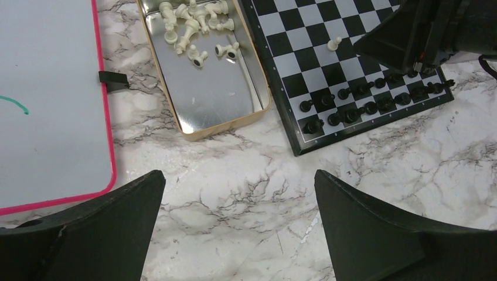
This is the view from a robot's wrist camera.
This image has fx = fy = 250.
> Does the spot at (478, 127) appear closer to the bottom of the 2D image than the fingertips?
Nope.
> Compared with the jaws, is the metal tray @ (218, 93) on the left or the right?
Left.
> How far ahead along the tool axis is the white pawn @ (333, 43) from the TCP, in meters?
~0.266 m.
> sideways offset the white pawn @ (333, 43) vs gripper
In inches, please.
Right: 5.1 in.
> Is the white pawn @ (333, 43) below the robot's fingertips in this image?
Nope.
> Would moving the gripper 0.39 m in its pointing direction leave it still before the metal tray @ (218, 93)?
Nope.
